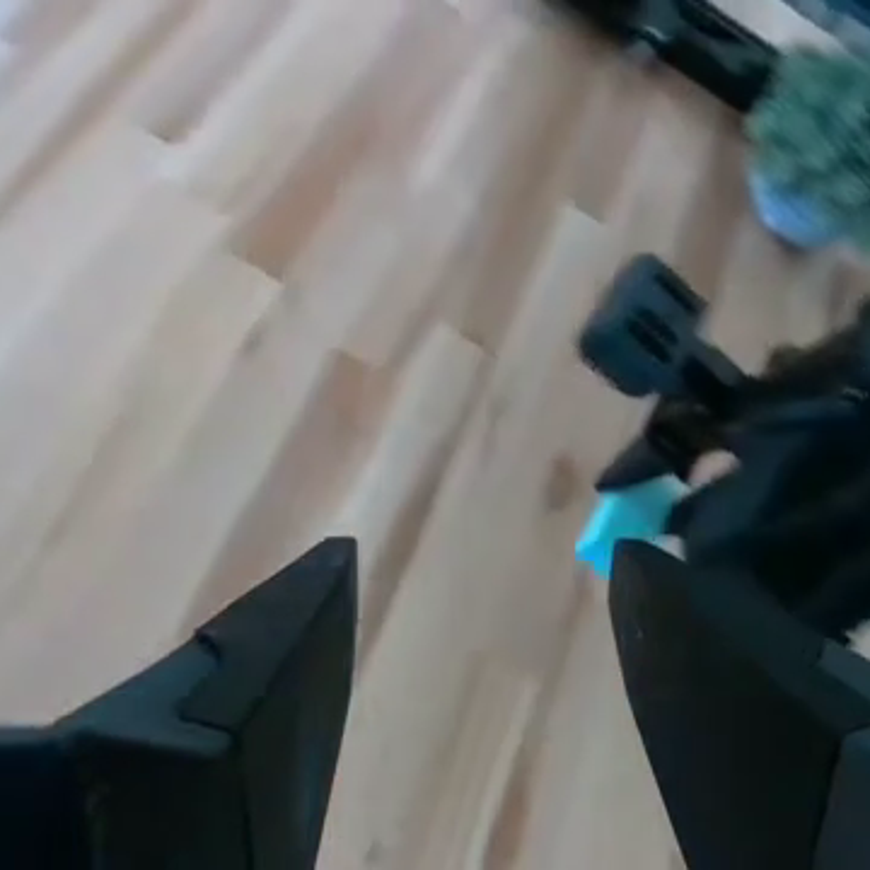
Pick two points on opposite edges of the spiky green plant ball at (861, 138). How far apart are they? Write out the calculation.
Actual span ≈ 12.6 cm
Endpoints: (861, 49), (861, 245)
Span in the image = 245 - 49 = 196 px
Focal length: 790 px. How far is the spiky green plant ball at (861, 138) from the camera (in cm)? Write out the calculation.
Depth = focal length · actual span / span in the image = 790 · 12.6 / 196 = 50.8 cm
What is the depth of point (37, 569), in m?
0.34
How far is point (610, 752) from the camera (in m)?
0.40
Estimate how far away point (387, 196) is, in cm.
48.8
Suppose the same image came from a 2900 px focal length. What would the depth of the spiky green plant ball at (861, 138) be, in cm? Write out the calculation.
Depth = focal length · actual span / span in the image = 2900 · 12.6 / 196 = 186.4 cm
